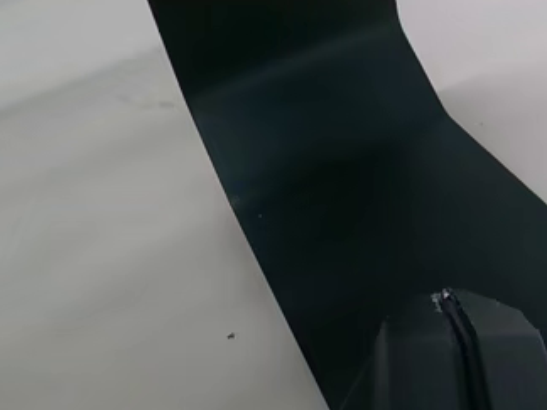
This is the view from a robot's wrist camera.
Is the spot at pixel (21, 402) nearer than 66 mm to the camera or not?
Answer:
No
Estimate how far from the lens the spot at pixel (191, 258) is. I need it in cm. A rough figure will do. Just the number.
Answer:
14
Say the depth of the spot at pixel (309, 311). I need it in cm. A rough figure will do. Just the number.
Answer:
12
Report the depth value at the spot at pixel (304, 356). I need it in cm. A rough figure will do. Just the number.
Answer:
11
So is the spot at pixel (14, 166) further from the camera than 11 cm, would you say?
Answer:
Yes
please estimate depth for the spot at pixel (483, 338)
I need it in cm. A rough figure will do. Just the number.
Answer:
7
